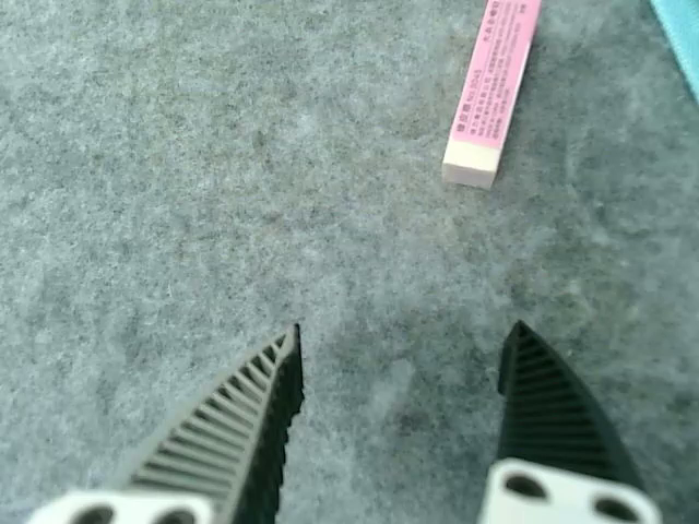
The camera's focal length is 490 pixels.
which farther the pink eraser at (493, 86) vs pixel (142, 33):
pixel (142, 33)
depth to pixel (43, 500) (millimeters):
152
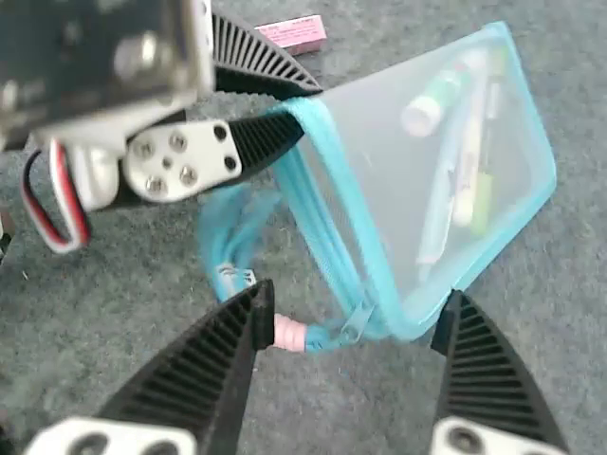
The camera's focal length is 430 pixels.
which farther pixel (591, 42) vs pixel (19, 338):
pixel (591, 42)
depth to pixel (440, 99) (millimeters):
281
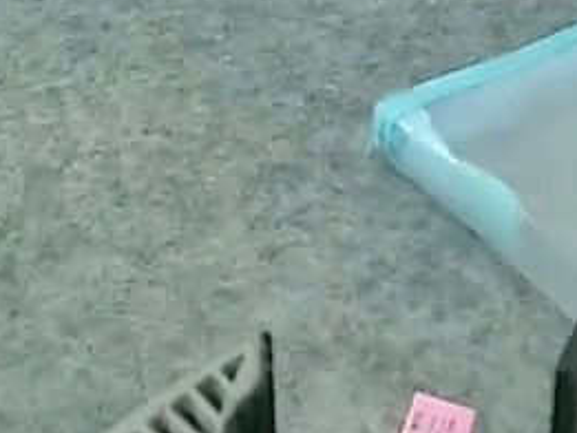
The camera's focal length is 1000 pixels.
depth to pixel (319, 118) (millimeters):
296
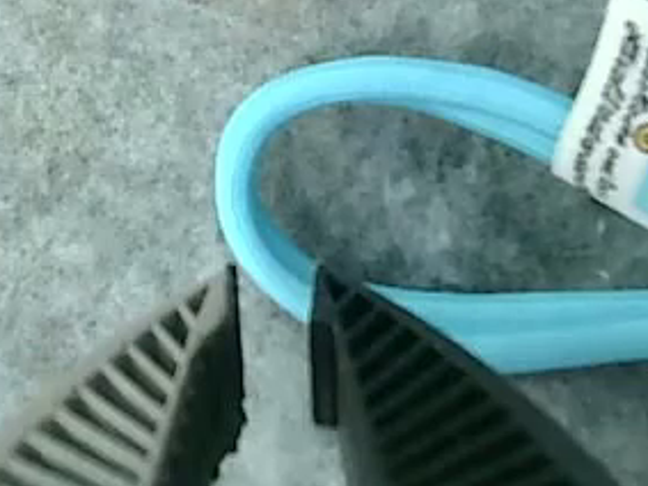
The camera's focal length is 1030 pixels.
depth to pixel (60, 335) (millimeters):
161
